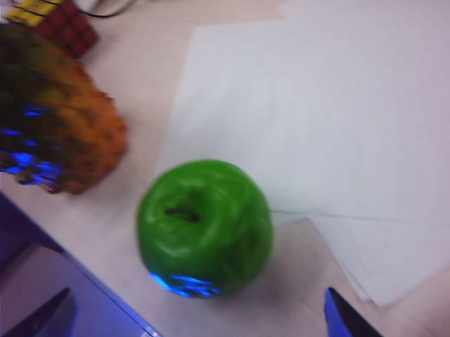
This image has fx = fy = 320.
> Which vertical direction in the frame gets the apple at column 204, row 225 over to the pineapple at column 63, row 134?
Up.
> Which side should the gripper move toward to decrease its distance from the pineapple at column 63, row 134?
Left.
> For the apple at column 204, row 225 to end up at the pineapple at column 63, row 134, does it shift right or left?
Left.
